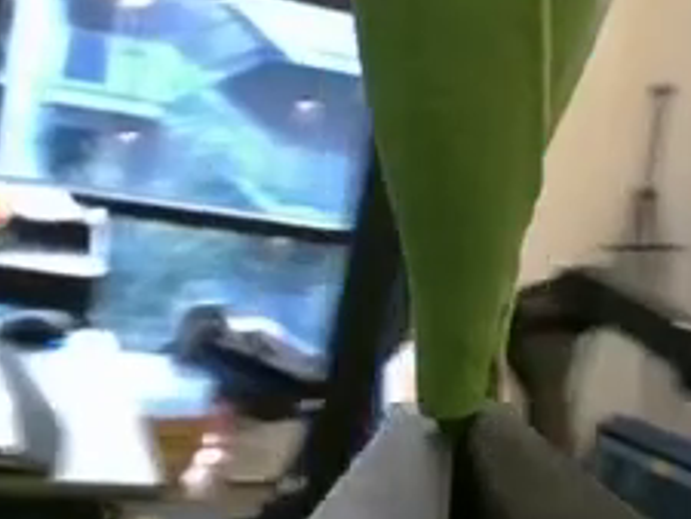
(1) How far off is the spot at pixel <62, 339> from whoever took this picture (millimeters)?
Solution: 1509 millimeters from the camera.
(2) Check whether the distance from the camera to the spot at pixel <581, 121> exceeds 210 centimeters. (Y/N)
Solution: Y
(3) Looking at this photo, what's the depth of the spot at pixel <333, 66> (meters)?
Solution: Somewhere near 3.636 meters.
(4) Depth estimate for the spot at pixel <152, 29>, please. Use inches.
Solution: Close to 132.0 inches.
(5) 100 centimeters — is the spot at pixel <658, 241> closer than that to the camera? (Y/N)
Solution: N
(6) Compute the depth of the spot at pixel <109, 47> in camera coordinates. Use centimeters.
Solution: 330.3 centimeters or so.
